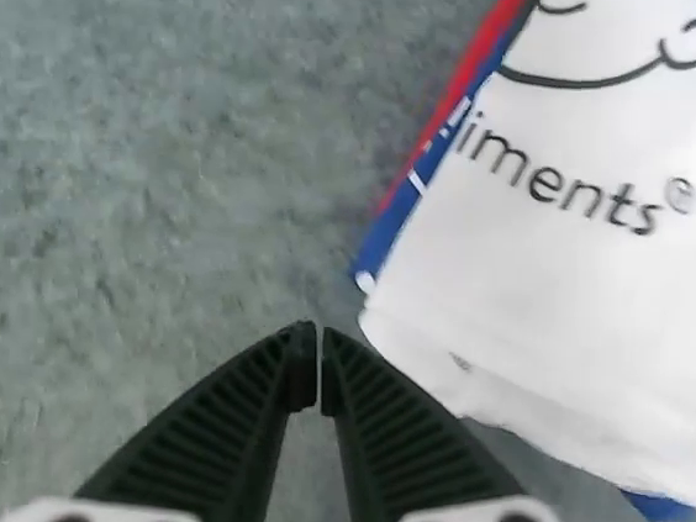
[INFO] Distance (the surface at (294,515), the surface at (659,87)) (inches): 8.8
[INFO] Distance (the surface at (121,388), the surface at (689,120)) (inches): 9.9
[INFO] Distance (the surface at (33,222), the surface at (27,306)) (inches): 1.5
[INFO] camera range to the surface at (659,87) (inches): 7.4
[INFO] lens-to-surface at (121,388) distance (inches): 10.1
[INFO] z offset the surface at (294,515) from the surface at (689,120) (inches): 2.5
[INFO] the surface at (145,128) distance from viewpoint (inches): 10.4
